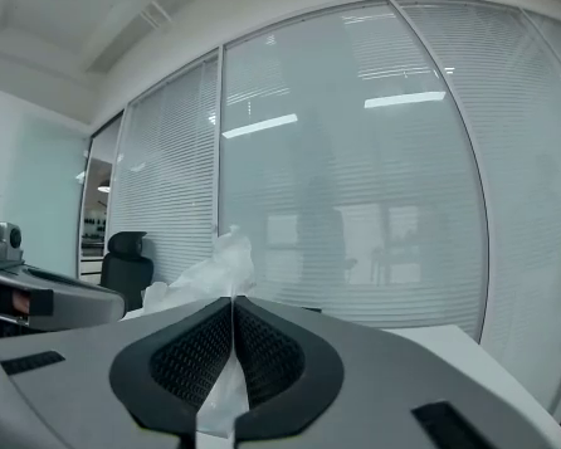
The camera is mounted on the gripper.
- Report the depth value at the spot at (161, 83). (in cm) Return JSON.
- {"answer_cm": 101.9}
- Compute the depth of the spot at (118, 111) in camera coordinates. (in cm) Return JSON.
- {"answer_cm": 116.1}
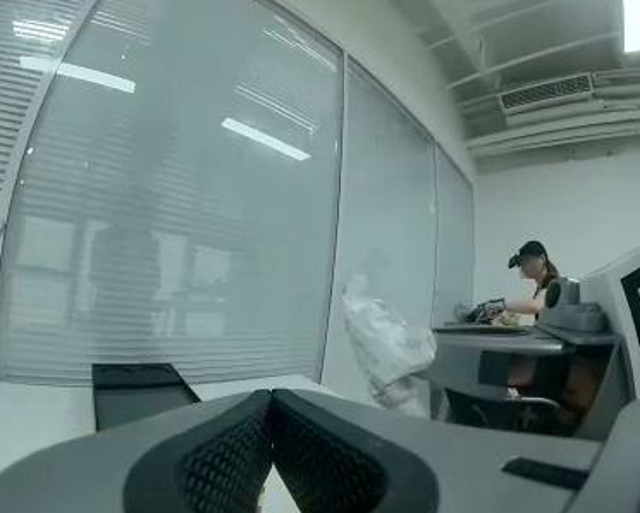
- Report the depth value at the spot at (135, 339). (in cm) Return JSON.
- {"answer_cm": 53.0}
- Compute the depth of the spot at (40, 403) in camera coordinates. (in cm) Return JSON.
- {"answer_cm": 28.8}
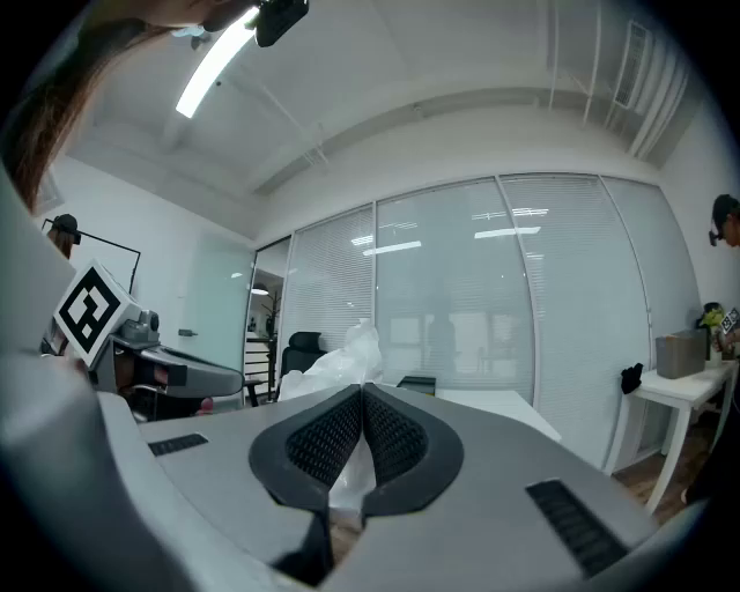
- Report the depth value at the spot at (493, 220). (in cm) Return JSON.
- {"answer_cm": 102.0}
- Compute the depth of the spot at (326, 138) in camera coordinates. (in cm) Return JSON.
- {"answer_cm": 163.3}
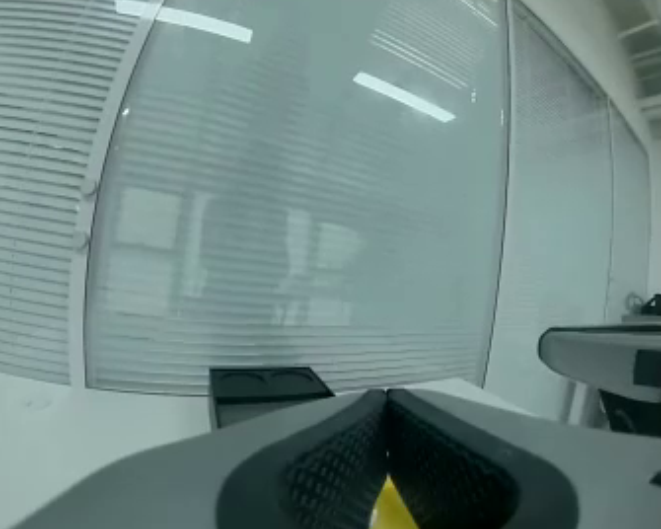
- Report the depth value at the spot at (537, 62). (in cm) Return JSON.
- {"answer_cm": 90.8}
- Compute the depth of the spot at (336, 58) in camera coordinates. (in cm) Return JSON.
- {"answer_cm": 61.6}
